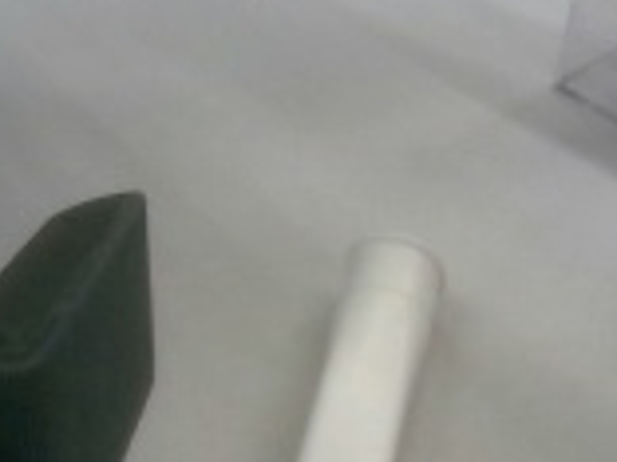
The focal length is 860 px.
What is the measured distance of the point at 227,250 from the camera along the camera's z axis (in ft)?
0.82

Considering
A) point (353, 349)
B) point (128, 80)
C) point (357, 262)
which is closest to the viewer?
point (353, 349)

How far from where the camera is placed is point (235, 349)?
22.2 centimetres

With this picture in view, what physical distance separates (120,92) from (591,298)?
17.6cm

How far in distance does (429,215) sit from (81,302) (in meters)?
0.20

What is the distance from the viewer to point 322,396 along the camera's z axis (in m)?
0.19

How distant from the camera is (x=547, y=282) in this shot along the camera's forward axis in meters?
0.24

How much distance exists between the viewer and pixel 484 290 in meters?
0.24

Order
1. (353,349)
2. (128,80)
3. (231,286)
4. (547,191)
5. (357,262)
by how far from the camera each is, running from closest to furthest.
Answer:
1. (353,349)
2. (357,262)
3. (231,286)
4. (547,191)
5. (128,80)

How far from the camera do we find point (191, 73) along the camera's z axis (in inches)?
12.67

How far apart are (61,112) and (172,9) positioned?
8.5 centimetres

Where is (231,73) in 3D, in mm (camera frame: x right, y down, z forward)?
(-29, -60, 323)

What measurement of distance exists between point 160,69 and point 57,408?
0.27 metres

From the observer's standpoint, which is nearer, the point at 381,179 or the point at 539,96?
the point at 381,179

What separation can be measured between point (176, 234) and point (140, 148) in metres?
0.05

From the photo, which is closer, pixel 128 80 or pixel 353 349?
pixel 353 349

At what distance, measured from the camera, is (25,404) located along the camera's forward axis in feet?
0.22

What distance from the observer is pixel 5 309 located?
0.07m

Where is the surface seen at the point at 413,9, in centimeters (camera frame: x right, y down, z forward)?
(4.5, -9.6, 36.7)

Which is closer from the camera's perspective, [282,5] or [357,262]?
[357,262]

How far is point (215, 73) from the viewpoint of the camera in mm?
322

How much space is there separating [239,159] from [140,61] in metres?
0.07

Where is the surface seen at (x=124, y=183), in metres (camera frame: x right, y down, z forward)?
(-0.058, -0.015, 0.271)
